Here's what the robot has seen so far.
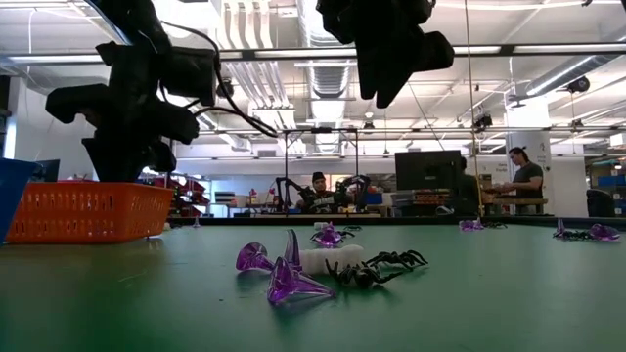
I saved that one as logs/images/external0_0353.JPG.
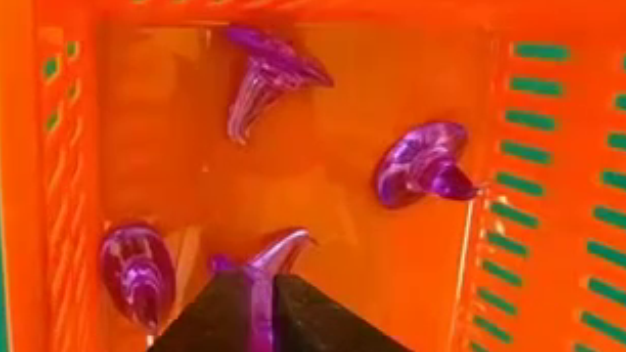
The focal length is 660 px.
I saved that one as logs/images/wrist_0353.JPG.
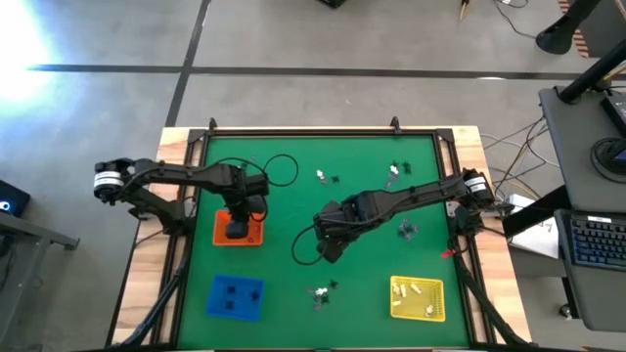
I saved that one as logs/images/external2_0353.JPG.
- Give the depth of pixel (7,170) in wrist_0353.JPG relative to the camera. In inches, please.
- 2.5 inches
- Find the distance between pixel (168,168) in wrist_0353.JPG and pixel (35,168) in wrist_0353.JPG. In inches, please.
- 2.5 inches
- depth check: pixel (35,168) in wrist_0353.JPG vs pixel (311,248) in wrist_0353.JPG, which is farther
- Pixel (311,248) in wrist_0353.JPG
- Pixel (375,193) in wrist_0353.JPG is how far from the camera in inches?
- 5.8 inches
